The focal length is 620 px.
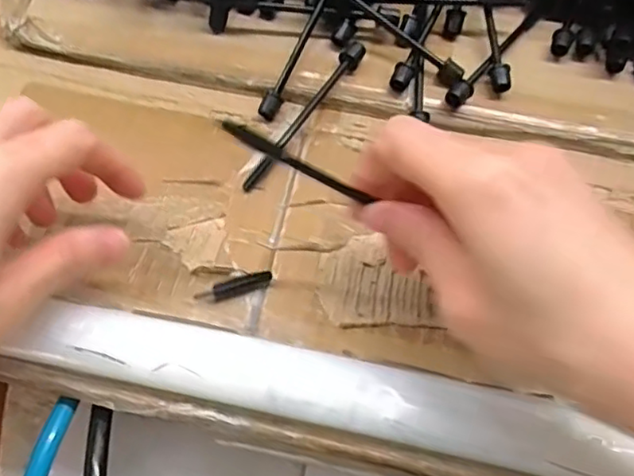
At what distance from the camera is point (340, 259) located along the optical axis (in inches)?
10.72

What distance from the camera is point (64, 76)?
0.315 metres

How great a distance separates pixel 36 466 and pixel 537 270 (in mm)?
183

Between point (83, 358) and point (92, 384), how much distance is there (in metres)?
0.014

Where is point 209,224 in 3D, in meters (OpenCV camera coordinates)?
(-0.048, -0.006, 0.274)

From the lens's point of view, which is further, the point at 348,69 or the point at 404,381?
the point at 348,69

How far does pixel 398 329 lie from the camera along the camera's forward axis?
10.09 inches

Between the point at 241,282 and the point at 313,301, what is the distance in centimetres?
3.1

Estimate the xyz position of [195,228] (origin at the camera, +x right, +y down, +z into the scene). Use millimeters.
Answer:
(-54, -4, 272)

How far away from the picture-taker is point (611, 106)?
330 millimetres

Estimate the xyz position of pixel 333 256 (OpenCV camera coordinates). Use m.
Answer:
(0.007, 0.008, 0.272)

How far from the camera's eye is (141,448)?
0.288 meters

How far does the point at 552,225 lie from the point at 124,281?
165 millimetres

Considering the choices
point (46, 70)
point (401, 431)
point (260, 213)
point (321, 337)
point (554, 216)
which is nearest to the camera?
point (554, 216)

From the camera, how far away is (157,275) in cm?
25.6

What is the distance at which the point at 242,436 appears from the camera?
227mm

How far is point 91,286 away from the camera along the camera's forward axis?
246 mm

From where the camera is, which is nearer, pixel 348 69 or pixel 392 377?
pixel 392 377

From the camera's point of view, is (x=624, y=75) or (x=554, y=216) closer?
(x=554, y=216)

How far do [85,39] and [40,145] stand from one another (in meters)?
0.147

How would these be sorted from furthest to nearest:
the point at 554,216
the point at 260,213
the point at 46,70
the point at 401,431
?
the point at 46,70 → the point at 260,213 → the point at 401,431 → the point at 554,216

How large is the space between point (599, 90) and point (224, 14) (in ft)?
0.657

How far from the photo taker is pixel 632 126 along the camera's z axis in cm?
32.5
